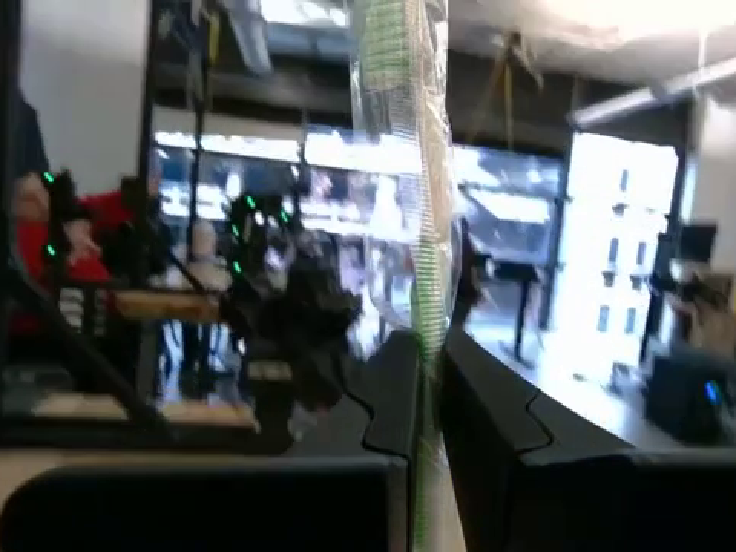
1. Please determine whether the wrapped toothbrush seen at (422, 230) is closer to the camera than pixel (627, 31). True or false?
true
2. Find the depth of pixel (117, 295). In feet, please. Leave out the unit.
5.5
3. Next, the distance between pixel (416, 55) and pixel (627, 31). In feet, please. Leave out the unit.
15.1
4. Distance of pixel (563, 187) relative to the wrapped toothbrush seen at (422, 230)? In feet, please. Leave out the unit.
16.8
